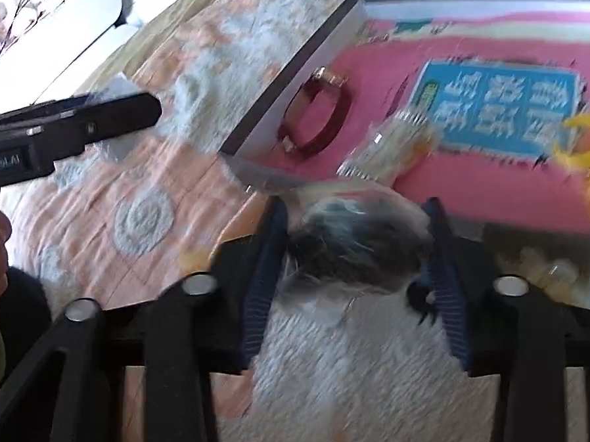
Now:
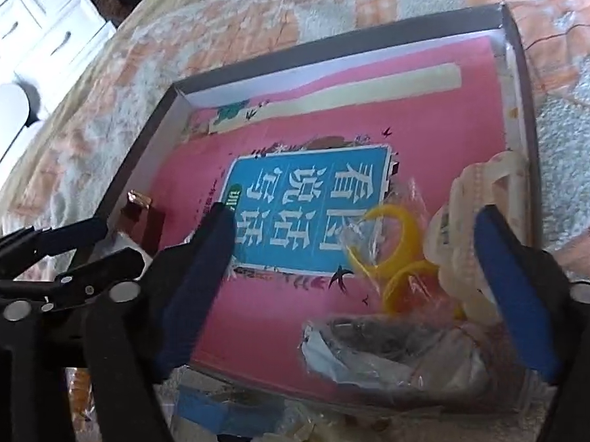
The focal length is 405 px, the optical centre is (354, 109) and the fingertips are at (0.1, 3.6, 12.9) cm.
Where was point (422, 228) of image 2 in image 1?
out of view
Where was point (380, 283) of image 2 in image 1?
[585, 168]
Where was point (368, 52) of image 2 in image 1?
[554, 1]
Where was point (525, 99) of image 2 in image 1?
out of view
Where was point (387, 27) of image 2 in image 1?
out of view
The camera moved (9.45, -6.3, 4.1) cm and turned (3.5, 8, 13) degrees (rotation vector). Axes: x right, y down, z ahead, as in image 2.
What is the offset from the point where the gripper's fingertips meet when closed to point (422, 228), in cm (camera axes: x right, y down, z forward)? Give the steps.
In image 1: out of view, so can't triangulate
Estimated depth ≈ 17.9 cm
Right of the camera ≈ 3.1 cm
Down from the camera ≈ 5.5 cm
Offset = (right, down, depth) - fingertips = (3.1, 5.5, 17.9) - (0.1, 3.6, 12.9) = (3.0, 1.9, 5.0) cm
If I closed now, would that point be between the fingertips? no
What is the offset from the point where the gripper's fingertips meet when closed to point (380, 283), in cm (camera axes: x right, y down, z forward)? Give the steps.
In image 1: (585, 168)
Lens distortion: too large to triangulate
Estimated depth ≈ 17.1 cm
Right of the camera ≈ 1.2 cm
Down from the camera ≈ 7.9 cm
Offset = (right, down, depth) - fingertips = (1.2, 7.9, 17.1) - (0.1, 3.6, 12.9) = (1.1, 4.3, 4.2) cm
If I closed now, would that point be between the fingertips? no
